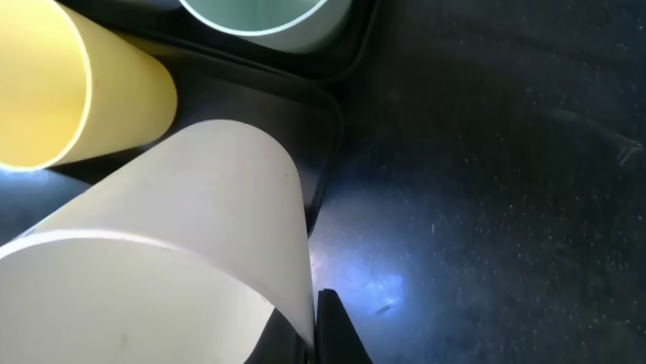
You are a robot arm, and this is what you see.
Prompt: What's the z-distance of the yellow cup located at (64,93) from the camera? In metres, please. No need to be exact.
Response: Approx. 0.18 metres.

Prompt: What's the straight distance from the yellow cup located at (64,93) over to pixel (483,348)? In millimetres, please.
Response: Approx. 269 millimetres.

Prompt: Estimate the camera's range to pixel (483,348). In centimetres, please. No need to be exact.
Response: Approx. 21 centimetres.

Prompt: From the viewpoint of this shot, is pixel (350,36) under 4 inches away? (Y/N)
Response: N.

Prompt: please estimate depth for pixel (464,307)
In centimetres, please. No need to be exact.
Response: Approx. 21 centimetres.

